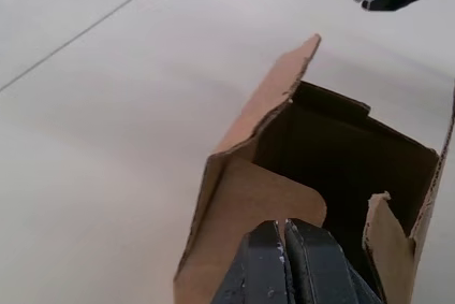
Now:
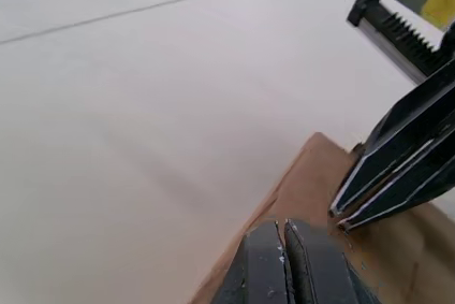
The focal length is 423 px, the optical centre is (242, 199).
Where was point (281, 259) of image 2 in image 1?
on the gripper
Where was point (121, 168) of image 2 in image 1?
[148, 174]
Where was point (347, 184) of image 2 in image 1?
moved
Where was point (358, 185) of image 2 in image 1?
moved
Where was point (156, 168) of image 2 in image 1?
[178, 165]
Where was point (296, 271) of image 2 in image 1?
on the gripper
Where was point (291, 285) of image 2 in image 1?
on the gripper
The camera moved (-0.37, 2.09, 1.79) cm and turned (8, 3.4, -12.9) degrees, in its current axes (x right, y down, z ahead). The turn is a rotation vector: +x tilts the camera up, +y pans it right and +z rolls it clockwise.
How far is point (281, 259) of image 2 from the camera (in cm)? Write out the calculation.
In image 1: it moves with the camera, so can't triangulate
Depth ~ 7.5 cm
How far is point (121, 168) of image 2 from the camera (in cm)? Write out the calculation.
In image 1: (148, 174)
Lens distortion: small
With the camera's turn undone = (148, 174) rotated by (-8, -3.4, 12.9) degrees = (123, 209)
Disparity in y = 209 - 168 = 41 px
Pixels from centre = 209 - 199 = 10 px
Depth = (focal length * move down - pixels from centre * move ahead) / disparity = (423 * 2.09 - 10 * 1.79) / 41 = (884.07 - 17.9) / 41 = 866.17 / 41 = 21.1 cm
